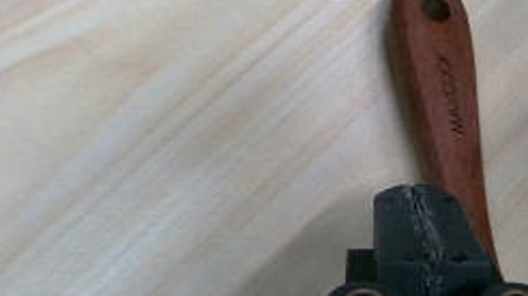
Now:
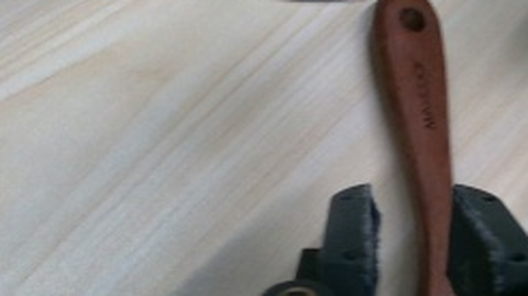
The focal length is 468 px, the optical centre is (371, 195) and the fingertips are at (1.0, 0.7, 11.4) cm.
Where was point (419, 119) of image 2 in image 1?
[445, 121]
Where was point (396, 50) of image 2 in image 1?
[417, 42]
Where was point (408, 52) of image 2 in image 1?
[431, 45]
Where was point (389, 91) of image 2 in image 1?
[409, 89]
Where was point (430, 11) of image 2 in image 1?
[456, 0]
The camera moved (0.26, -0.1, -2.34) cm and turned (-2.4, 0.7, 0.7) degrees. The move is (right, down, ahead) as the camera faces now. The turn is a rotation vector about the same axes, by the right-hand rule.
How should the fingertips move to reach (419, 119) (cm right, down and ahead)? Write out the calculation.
Same point in image 1: (445, 121)
Lens distortion: small
Corrected for the turn = (445, 121) rotated by (2.4, -0.7, -0.7) degrees = (439, 100)
Parallax in x = 439 - 419 = 20 px
Pixels from centre = 439 - 371 = 68 px
Depth = (focal length × move right - pixels from centre × move ahead) / parallax = (468 × 0.26 - 68 × (-2.34)) / 20 = (121.68 - (-159.12)) / 20 = 280.8 / 20 = 14.0 cm
Right of the camera = (x - centre x) × depth / focal length = (419 - 371) × 14.0 / 468 = 1.4 cm
Down from the camera = (y - centre y) × depth / focal length = (119 - 195) × 14.0 / 468 = -2.3 cm
Offset = (right, down, depth) - fingertips = (1.4, -2.3, 14.0) - (1.0, 0.7, 11.4) = (0.4, -3.0, 2.6) cm
Would closing now pinch that exact spot? no
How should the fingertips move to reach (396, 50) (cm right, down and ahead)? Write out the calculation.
Same point in image 1: (417, 42)
Lens distortion: small
Corrected for the turn = (417, 42) rotated by (2.4, -0.7, -0.7) degrees = (410, 20)
Parallax in y = 20 - 50 = -30 px
Pixels from centre = 20 - 195 = -175 px
Depth = (focal length × move down - pixels from centre × move ahead) / parallax = (468 × (-0.1) - (-175) × (-2.34)) / (-30) = (-46.8 - 409.5) / (-30) = -456.3 / (-30) = 15.2 cm
Right of the camera = (x - centre x) × depth / focal length = (396 - 371) × 15.2 / 468 = 0.8 cm
Down from the camera = (y - centre y) × depth / focal length = (50 - 195) × 15.2 / 468 = -4.7 cm
Offset = (right, down, depth) - fingertips = (0.8, -4.7, 15.2) - (1.0, 0.7, 11.4) = (-0.2, -5.4, 3.8) cm
Would closing now pinch that exact spot? no
